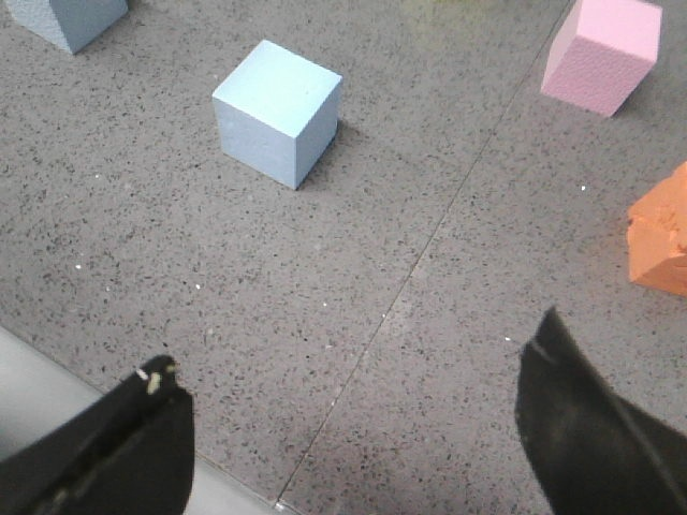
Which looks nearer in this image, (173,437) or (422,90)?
(173,437)

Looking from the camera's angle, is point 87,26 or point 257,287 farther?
point 87,26

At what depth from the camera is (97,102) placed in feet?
1.262

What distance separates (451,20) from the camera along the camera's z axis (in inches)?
18.20

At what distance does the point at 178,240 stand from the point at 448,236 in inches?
7.08

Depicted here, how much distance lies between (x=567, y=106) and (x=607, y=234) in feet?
0.384

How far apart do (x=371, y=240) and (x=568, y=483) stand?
26.8 cm

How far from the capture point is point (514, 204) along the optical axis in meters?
0.382

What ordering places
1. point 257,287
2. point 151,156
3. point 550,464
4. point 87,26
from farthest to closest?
point 87,26 > point 151,156 > point 257,287 > point 550,464

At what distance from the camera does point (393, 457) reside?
295mm

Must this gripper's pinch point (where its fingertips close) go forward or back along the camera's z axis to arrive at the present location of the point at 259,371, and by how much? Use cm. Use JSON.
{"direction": "forward", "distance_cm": 19.2}

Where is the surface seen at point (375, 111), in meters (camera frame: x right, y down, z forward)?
(0.027, -0.103, 0.408)

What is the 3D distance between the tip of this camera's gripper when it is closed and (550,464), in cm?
4.1

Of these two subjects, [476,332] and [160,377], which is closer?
[160,377]

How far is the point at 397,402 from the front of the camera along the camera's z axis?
0.309 meters

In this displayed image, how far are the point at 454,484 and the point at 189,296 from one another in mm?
188

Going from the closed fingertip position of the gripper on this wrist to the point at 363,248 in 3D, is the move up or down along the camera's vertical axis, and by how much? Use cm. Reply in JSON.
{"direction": "up", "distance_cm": 3.0}

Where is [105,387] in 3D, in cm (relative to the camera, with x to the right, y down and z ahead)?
(-13.1, 8.0, 29.7)

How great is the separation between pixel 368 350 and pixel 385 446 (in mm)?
55

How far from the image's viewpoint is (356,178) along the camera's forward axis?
37.8 cm

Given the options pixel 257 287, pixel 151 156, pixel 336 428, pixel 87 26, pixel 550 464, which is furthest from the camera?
pixel 87 26

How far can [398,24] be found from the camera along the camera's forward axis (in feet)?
1.489

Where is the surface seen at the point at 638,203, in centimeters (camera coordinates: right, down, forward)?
(21.2, -3.0, 37.9)

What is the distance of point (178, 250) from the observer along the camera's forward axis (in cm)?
33.8

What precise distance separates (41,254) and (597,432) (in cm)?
33.3

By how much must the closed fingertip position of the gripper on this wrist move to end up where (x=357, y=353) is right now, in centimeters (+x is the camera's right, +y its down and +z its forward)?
(0.8, 3.4, 20.4)

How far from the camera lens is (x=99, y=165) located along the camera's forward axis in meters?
0.361
